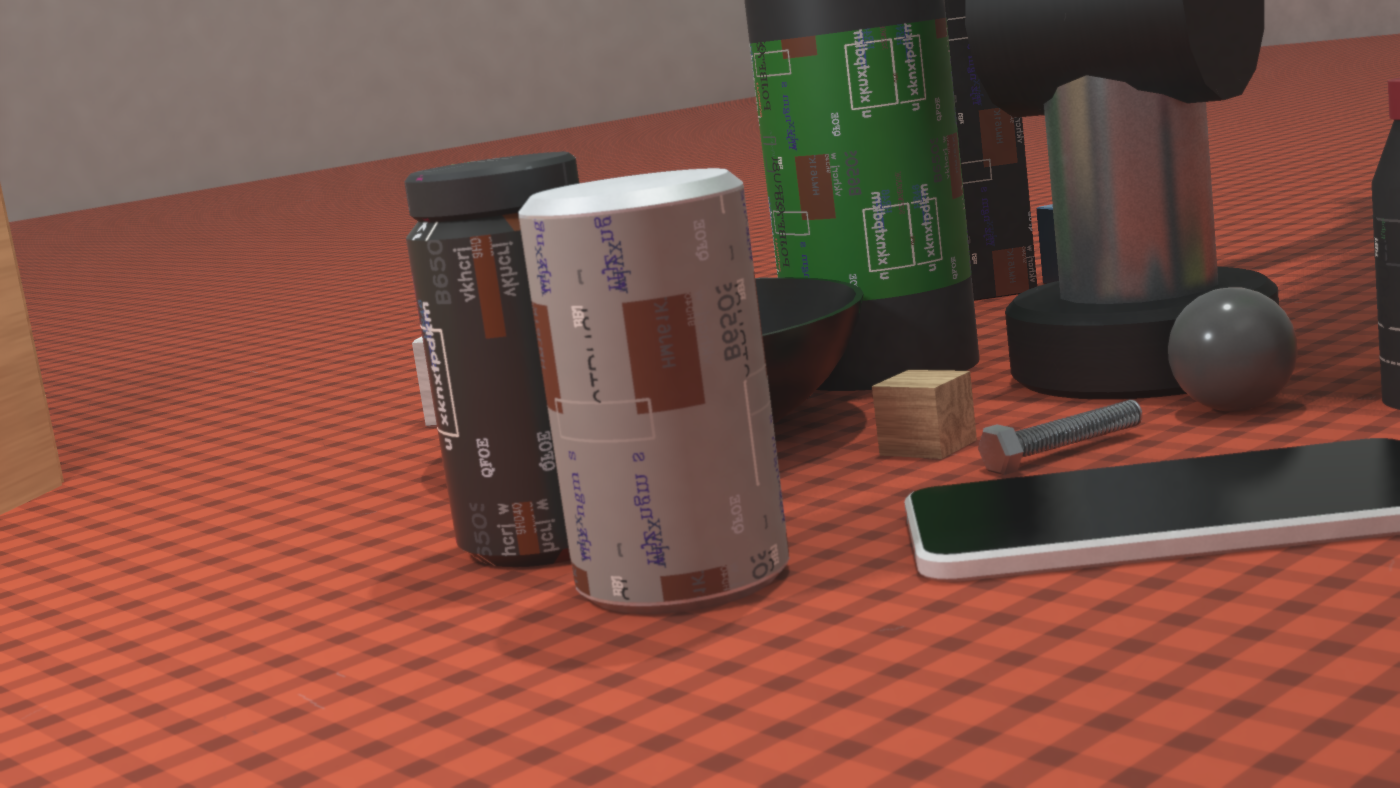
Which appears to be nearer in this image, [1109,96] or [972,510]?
[972,510]

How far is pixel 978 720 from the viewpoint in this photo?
394 mm

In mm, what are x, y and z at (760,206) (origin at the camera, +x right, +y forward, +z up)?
(56, 1593, 175)

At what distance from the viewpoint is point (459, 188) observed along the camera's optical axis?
531 millimetres

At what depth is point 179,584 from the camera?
592mm

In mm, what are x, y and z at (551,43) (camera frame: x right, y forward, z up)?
(-327, 3771, 772)

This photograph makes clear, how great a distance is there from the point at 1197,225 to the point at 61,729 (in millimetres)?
460

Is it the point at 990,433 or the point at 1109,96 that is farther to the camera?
the point at 1109,96

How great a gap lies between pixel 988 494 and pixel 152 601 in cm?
28.0

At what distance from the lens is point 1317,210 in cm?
110.9

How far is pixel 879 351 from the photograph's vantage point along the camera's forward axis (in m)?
0.750

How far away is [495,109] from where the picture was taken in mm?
3683

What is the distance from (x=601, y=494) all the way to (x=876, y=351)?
285mm

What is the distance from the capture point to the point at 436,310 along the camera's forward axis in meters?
0.544

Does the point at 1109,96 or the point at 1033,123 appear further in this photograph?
the point at 1033,123

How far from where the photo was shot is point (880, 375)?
0.752 meters

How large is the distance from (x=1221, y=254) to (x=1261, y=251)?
0.072ft
